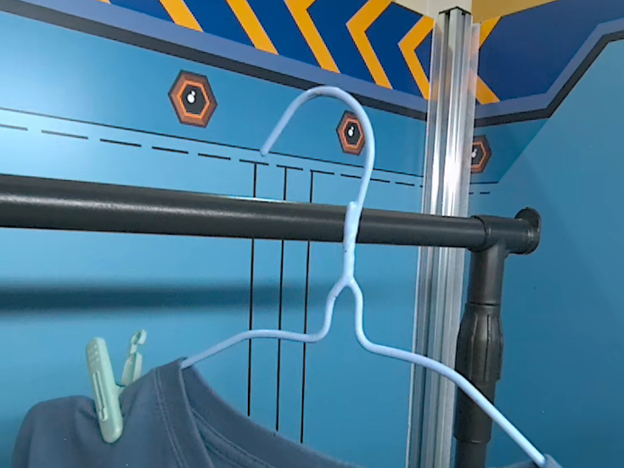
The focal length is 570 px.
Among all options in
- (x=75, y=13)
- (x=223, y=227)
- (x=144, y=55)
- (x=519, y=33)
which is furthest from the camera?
(x=519, y=33)

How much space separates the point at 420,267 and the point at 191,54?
37.2cm

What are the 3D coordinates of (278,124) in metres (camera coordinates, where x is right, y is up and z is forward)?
(-0.031, 0.098, 0.595)

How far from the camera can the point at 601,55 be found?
608 mm

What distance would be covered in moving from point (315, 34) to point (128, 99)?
21.8cm

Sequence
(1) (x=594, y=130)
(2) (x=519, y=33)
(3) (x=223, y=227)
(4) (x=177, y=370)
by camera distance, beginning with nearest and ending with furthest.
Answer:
1. (3) (x=223, y=227)
2. (4) (x=177, y=370)
3. (1) (x=594, y=130)
4. (2) (x=519, y=33)

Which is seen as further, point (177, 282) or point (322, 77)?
point (322, 77)

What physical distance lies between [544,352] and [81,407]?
513mm

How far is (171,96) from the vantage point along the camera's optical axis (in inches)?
21.07

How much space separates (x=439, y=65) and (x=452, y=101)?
44mm

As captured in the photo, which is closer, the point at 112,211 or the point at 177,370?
the point at 112,211

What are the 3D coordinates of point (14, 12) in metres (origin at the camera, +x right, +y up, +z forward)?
(-0.215, 0.147, 0.460)

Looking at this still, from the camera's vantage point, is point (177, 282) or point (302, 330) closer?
point (177, 282)

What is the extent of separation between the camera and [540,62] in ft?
2.182

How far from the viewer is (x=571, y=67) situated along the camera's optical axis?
634 millimetres

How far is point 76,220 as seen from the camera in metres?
0.235

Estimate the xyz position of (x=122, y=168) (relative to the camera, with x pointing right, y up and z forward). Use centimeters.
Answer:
(-15.9, 4.8, 50.8)

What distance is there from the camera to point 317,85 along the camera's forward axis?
0.636 metres

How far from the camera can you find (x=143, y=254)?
52.1cm

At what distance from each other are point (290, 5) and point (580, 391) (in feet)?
1.600

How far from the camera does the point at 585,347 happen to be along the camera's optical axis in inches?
23.43

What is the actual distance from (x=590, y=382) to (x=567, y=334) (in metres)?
0.055

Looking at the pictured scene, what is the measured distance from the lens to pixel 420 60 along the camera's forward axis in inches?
28.99
